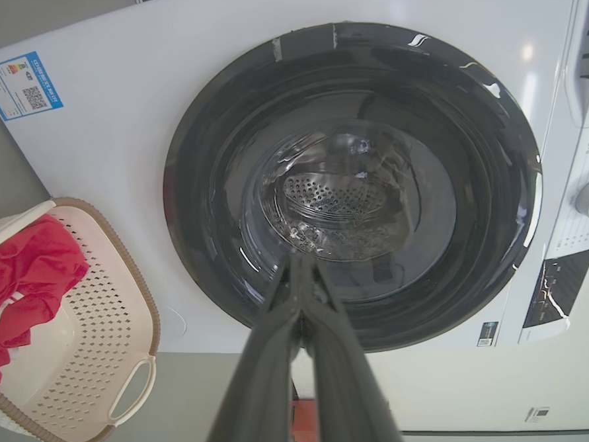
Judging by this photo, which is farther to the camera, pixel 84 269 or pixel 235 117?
pixel 84 269

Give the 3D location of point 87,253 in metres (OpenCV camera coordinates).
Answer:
(-0.318, 0.049, 0.501)

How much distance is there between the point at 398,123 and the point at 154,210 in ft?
1.243

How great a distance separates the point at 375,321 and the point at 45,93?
58.1 cm

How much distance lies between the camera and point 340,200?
0.495 metres

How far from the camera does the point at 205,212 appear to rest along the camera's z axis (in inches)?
18.32

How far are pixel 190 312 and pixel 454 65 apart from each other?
1.943 ft

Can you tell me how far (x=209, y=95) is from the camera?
36.6 centimetres

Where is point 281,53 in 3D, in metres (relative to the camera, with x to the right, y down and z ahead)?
(-0.014, -0.171, 0.325)

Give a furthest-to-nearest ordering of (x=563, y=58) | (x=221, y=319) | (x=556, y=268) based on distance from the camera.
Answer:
(x=221, y=319), (x=556, y=268), (x=563, y=58)

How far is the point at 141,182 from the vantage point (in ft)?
1.580

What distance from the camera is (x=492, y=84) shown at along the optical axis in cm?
31.4

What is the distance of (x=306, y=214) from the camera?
517mm

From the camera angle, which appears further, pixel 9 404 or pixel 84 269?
pixel 84 269

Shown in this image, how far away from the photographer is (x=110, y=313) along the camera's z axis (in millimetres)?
561

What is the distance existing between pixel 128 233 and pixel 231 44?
14.01 inches

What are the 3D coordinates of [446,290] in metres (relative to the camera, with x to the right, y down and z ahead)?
(0.223, 0.103, 0.469)

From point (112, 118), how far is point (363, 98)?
329mm

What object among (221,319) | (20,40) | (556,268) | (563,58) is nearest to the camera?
(563,58)

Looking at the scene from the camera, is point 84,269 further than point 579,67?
Yes

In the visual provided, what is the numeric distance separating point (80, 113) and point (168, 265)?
0.271 metres

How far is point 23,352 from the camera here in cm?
47.3

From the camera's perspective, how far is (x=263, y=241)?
1.734ft
